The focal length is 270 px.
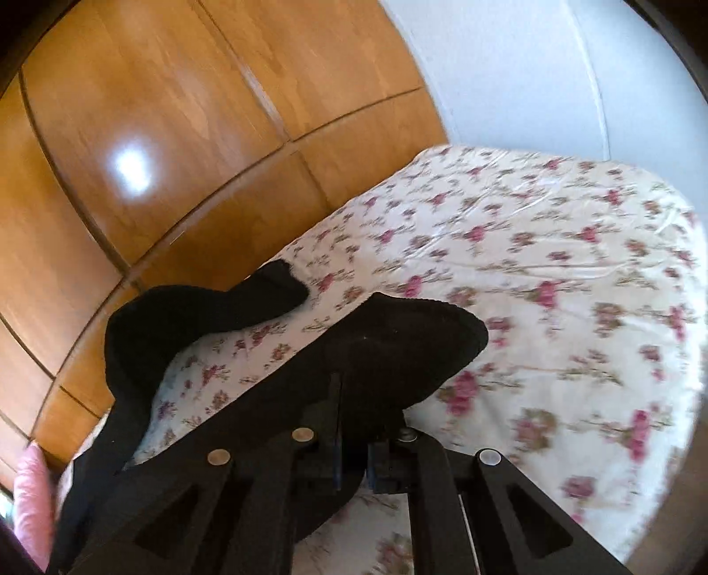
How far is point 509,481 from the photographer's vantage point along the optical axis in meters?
0.052

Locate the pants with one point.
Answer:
(398, 336)

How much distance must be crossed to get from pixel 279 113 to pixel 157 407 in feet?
1.577

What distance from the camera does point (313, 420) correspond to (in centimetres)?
8.8

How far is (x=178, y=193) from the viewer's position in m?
0.343

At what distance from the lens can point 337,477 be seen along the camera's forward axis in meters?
0.065

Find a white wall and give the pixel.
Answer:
(509, 67)

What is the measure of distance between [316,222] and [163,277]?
29.2 cm

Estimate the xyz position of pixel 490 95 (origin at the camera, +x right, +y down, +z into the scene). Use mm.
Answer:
(278, -425, 367)

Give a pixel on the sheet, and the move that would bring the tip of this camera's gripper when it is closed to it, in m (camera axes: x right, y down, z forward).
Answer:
(553,288), offset (0.149, -0.051, 0.033)

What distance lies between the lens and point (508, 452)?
111 millimetres

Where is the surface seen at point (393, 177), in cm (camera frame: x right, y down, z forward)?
(7.5, -23.9, 45.5)

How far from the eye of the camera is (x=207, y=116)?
0.307m

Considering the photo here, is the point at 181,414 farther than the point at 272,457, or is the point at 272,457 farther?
the point at 181,414

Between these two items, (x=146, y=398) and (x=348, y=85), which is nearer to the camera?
(x=146, y=398)

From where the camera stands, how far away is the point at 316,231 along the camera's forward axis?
0.412m

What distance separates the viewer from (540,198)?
9.21 inches

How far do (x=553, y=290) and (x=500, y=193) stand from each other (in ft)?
0.570

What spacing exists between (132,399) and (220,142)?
0.389 metres

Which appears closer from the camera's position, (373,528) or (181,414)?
(373,528)
